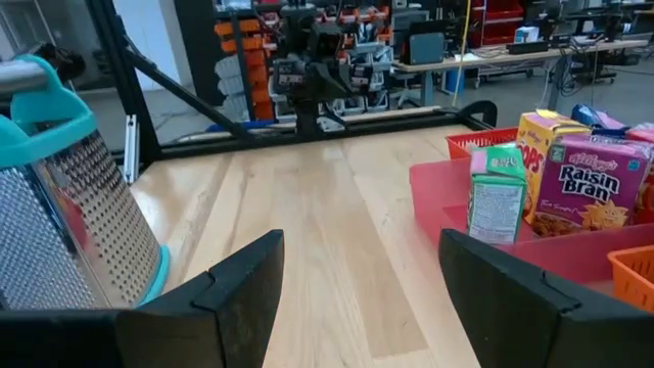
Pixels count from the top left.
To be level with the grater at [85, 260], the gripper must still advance 14.3 centimetres.
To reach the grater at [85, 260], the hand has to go left.
